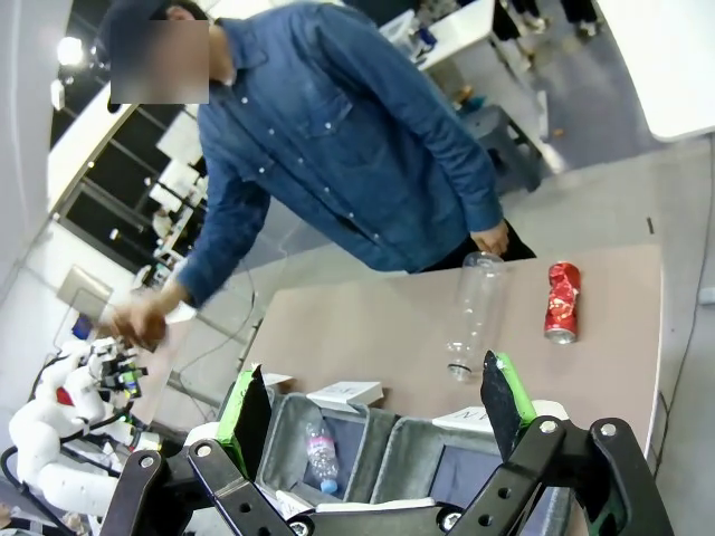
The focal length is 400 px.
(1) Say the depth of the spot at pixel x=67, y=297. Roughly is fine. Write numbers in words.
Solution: Fifteen feet
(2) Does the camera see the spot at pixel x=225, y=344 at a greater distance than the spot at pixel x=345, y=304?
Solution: Yes
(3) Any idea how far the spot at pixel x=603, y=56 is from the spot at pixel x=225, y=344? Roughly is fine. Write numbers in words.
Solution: Twelve feet
